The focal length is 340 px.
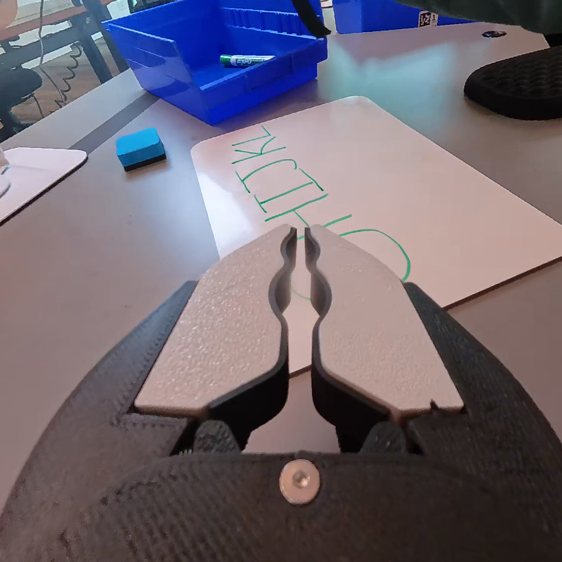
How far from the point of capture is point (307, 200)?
292 mm

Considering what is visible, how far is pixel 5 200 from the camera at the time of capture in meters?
0.386

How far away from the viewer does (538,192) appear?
0.800ft

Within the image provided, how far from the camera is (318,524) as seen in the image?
4.9 centimetres

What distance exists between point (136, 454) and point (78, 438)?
0.011 metres

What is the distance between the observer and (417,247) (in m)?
0.233

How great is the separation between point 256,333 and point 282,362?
0.034ft

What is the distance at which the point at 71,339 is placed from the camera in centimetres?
24.4

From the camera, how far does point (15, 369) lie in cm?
23.6

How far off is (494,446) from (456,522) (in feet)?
0.058

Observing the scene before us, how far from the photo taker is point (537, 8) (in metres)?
0.286

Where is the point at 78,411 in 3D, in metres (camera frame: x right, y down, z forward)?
(-0.037, 0.024, 0.068)

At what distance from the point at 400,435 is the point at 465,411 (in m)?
0.015

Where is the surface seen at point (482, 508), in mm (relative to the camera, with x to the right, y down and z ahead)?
(29, 32, 49)

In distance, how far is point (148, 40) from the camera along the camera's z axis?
15.88 inches

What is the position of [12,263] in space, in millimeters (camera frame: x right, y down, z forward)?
(-233, -18, 313)

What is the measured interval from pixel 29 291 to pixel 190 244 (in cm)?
13.0
